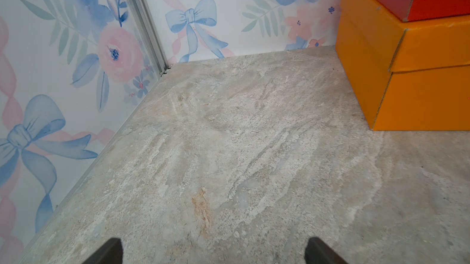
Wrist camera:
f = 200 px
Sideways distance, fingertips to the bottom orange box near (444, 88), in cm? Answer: 23.1 cm to the right.
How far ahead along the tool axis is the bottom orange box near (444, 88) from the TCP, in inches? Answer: Roughly 5.4 in.
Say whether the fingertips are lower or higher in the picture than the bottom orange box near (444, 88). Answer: Lower.
